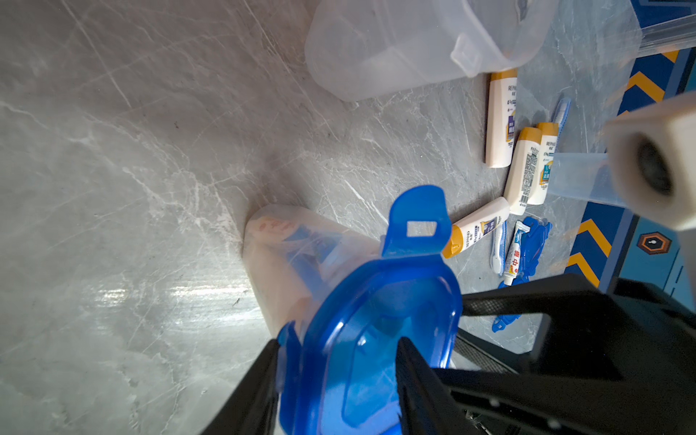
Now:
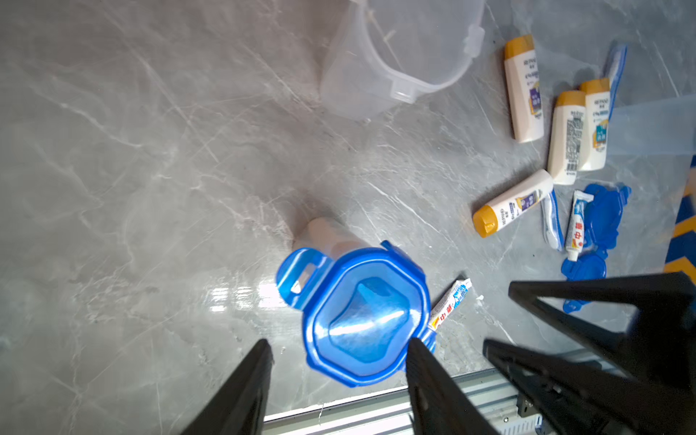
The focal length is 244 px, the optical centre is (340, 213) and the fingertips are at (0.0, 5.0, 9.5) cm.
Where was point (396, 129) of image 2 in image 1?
[384, 124]
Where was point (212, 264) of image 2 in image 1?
[99, 268]
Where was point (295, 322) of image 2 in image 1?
[227, 353]
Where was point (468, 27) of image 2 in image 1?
out of view
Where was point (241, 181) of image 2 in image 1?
[168, 146]
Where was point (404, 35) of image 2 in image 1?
out of view
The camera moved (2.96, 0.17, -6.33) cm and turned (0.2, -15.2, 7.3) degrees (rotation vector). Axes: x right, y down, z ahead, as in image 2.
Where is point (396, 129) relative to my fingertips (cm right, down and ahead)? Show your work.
In image 1: (384, 124)
Lens distortion: small
Without the rotation = (384, 124) rotated by (-0.2, 15.2, -7.3) degrees = (442, 108)
Parallax in x = 442 − 396 = 46 px
Pixels from centre = 442 − 340 = 102 px
Depth = (focal length × move right − pixels from centre × move ahead) / parallax = (244 × 2.96 − 102 × (-6.33)) / 46 = (722.24 − (-645.66)) / 46 = 1367.9 / 46 = 29.7 cm
Right of the camera ≈ 6.8 cm
Down from the camera ≈ -9.6 cm
Offset = (right, down, depth) − fingertips = (6.8, -9.6, 29.7) − (0.0, 5.0, 9.5) = (6.8, -14.6, 20.2) cm
Would the fingertips close on that exact spot? no
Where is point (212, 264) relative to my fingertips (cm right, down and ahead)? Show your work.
In image 1: (99, 268)
Lens distortion: small, but non-square pixels can throw off triangulation
Depth by eye ≈ 25.9 cm
Right of the camera ≈ -13.5 cm
Down from the camera ≈ 5.0 cm
Offset = (right, down, depth) − fingertips = (-13.5, 5.0, 25.9) − (0.0, 5.0, 9.5) = (-13.5, 0.0, 16.4) cm
Would the fingertips close on that exact spot? no
